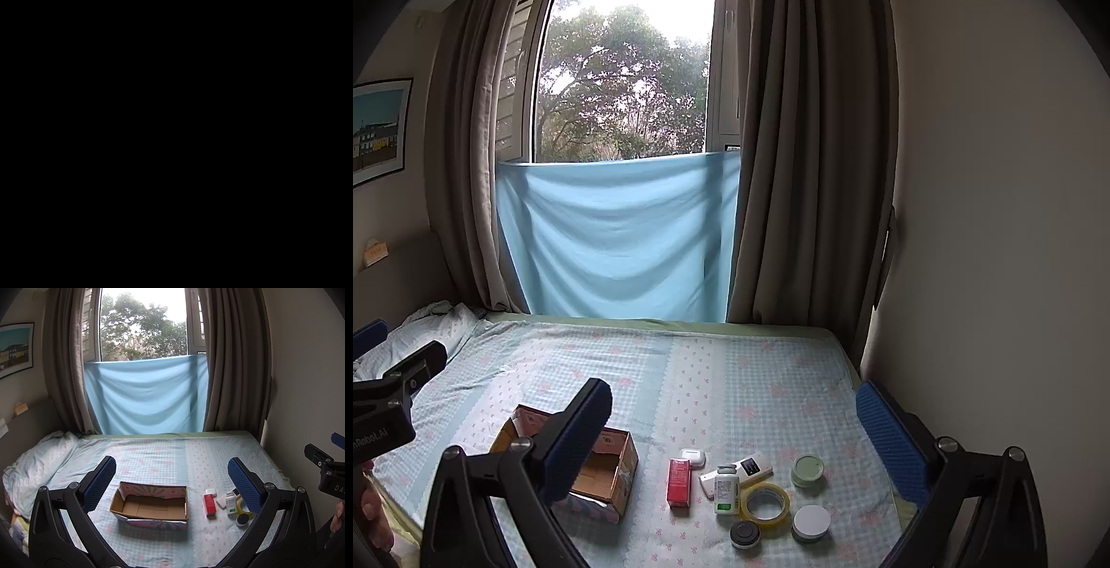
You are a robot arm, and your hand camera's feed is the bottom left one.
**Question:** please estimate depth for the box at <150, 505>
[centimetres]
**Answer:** 52.4 centimetres

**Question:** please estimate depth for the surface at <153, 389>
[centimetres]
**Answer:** 117.4 centimetres

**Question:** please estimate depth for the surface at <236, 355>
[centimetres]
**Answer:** 82.8 centimetres

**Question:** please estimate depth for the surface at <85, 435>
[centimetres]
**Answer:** 109.4 centimetres

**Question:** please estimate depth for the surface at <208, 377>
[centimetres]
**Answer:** 94.6 centimetres

